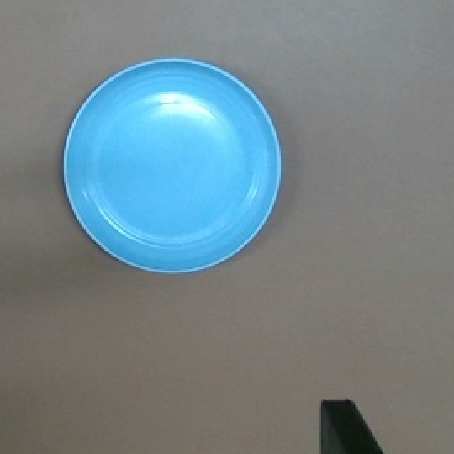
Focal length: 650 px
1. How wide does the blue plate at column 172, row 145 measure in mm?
195 mm
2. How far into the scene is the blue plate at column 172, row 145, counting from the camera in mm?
606 mm
